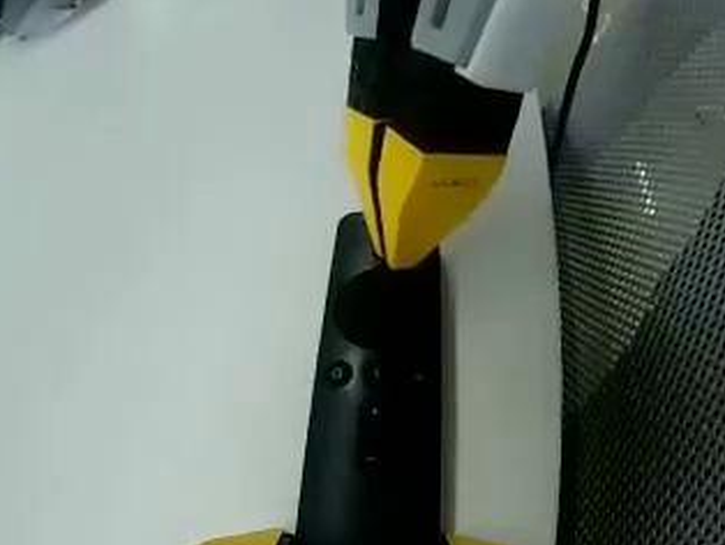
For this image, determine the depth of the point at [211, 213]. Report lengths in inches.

7.9 inches, roughly.

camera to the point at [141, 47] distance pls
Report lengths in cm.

It's about 32.0 centimeters away.

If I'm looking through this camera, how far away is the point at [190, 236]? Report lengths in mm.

The camera is 193 millimeters from the point at [190, 236].

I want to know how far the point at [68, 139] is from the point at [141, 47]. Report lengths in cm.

Straight line: 11.9 centimeters.

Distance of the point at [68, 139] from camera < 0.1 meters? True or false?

false

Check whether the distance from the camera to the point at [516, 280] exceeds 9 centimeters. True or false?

true

